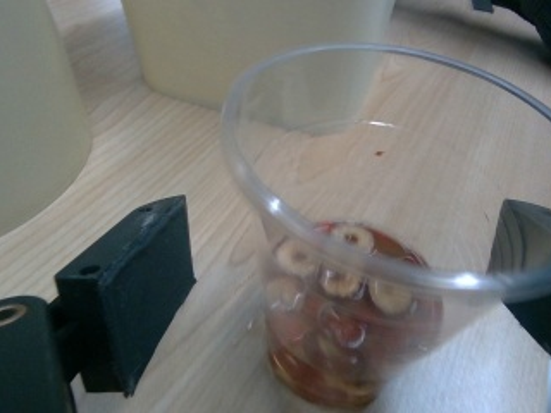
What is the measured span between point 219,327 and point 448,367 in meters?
0.086

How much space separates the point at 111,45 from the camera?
285 millimetres

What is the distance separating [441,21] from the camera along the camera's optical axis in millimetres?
357

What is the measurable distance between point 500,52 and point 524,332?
280 mm

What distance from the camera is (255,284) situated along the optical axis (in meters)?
0.154

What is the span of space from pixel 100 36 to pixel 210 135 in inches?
5.89

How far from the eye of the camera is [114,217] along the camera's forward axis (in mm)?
176

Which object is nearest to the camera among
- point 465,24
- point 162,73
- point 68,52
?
point 162,73

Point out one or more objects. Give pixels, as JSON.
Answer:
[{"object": "small clear plastic cup", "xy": [346, 310]}]

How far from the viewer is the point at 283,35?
0.612ft

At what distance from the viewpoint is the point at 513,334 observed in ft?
0.459

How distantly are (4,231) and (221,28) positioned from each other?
13.6 cm

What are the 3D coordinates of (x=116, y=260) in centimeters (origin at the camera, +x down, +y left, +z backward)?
(1.0, 2.8, -7.0)

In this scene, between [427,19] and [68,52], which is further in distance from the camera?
[427,19]

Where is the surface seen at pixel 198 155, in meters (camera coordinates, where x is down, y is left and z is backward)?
(-0.027, 0.041, -0.207)

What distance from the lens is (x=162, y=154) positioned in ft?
0.677

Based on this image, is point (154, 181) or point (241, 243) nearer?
point (241, 243)

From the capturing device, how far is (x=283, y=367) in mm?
122
